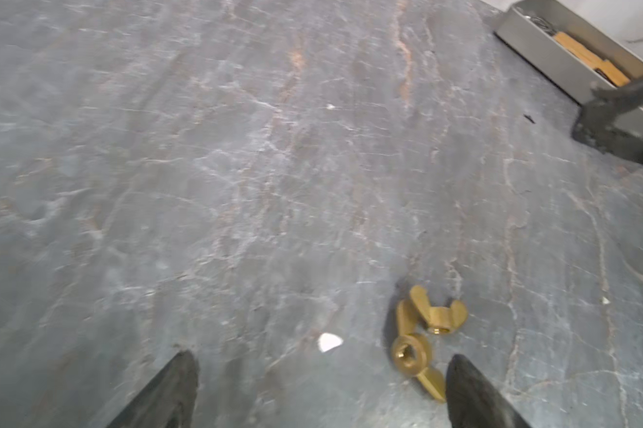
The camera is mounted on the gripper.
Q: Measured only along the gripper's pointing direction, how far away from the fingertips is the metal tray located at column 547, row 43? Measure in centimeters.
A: 28.5 cm
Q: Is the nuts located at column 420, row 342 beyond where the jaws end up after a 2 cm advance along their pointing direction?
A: Yes
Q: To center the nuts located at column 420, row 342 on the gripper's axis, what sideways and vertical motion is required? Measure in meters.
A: Right: 0.051 m, then down: 0.053 m
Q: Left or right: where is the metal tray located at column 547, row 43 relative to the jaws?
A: Right
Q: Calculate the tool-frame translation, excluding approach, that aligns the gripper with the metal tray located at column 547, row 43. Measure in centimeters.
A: Right: 22.7 cm, then up: 5.5 cm
